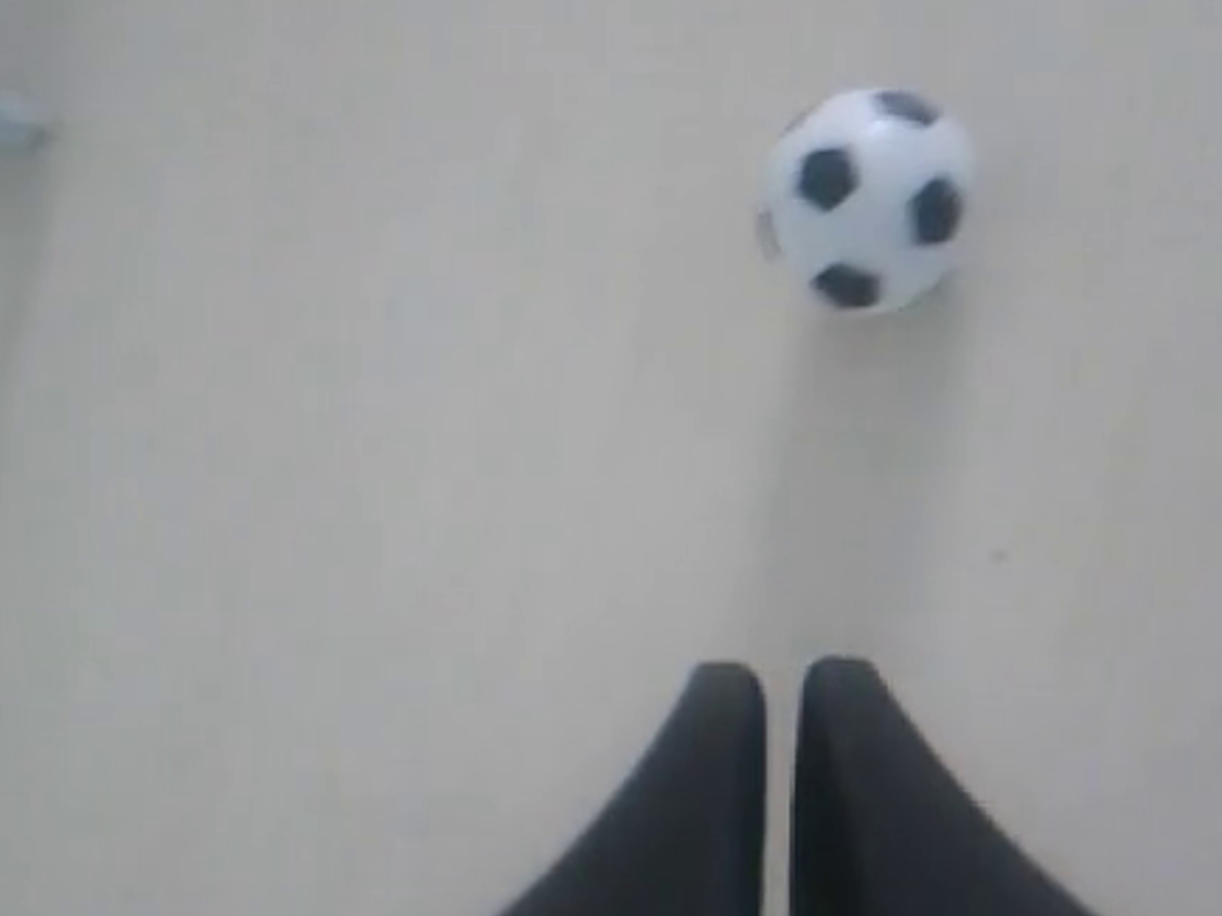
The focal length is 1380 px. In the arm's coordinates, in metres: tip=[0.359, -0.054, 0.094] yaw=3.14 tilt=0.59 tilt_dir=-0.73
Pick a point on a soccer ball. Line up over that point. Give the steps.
Soccer ball: at (866, 178)
Where the gripper would land: (1108, 675)
Offset right in the picture: about -0.027 m
Offset up in the picture: about 0.075 m
Picture right, in the arm's axes = (cos(yaw), sin(yaw)) = (cos(3.14), sin(3.14)) = (-1.000, 0.002)
Picture up, in the arm's axes = (-sin(yaw), cos(yaw)) = (-0.002, -1.000)
Move = offset right * picture right + offset up * picture up = -0.027 * (-1.000, 0.002) + 0.075 * (-0.002, -1.000) = (0.027, -0.075) m
Target = tip + move = (0.359, -0.054) + (0.027, -0.075) = (0.386, -0.129) m
Distance to move = sqrt(0.027^2 + (-0.075)^2) = 0.080 m
Lined up to begin with (within 0.02 m)? 0.080 >= 0.02, so no
